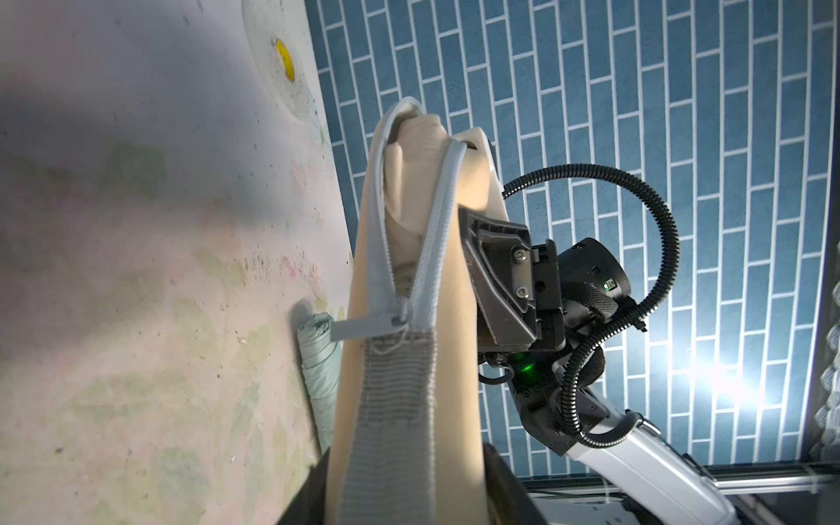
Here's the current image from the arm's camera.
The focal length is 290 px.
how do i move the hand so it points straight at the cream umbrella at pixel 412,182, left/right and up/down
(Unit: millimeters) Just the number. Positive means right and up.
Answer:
[+1, +68]
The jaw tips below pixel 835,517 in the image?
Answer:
no
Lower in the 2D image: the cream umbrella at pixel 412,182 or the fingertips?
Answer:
the fingertips
